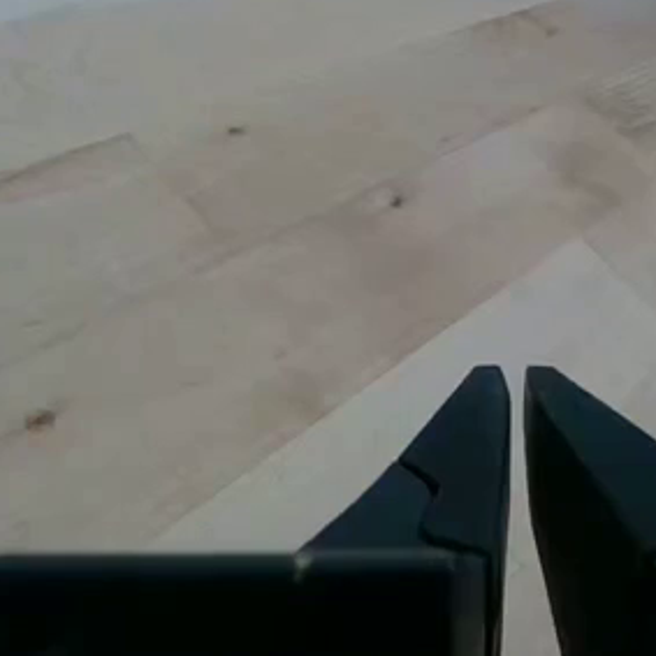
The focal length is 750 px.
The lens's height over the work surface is 16 centimeters.
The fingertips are 7 centimeters off the work surface.
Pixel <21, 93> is 0 centimeters above the work surface.
